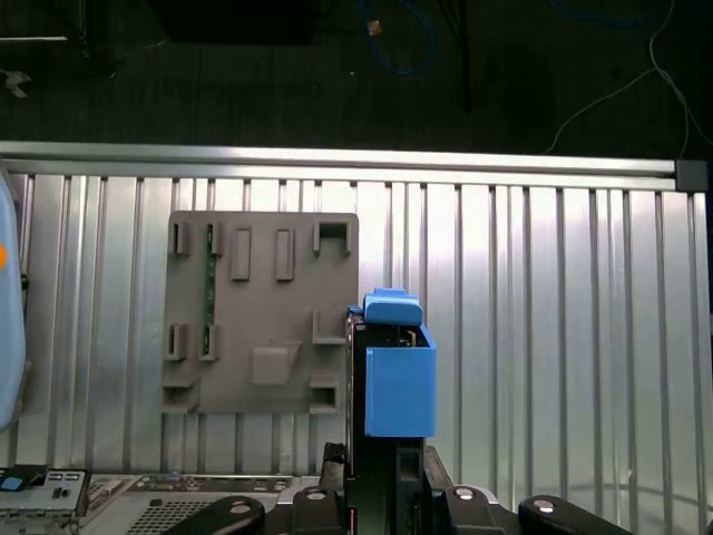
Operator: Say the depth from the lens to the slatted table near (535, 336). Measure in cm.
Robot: 49.4 centimetres
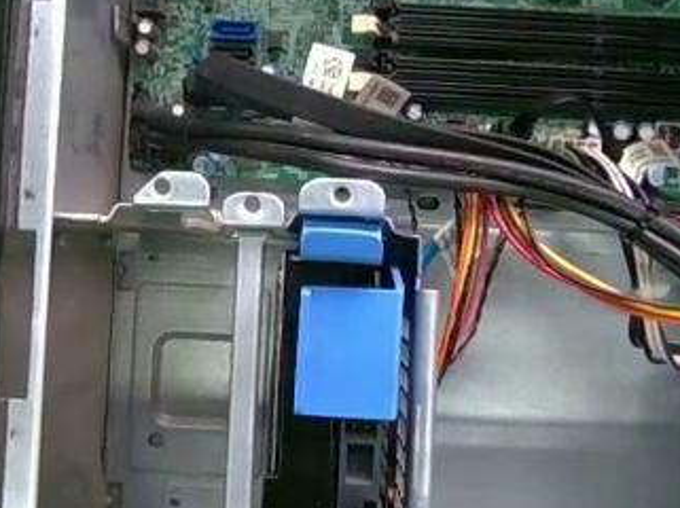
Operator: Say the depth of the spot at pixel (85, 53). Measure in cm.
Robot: 26.1 centimetres
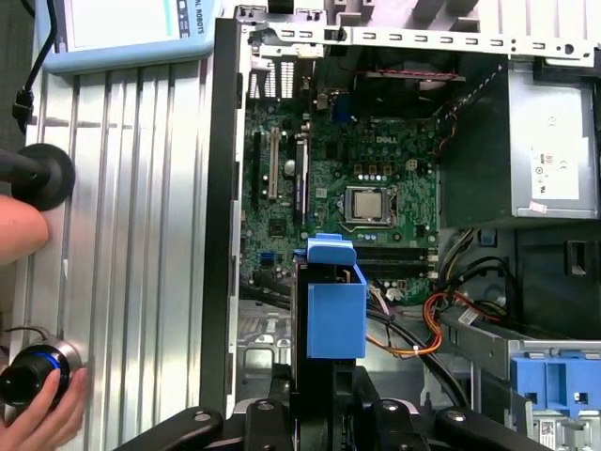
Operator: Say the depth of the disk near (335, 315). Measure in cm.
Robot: 12.2 centimetres
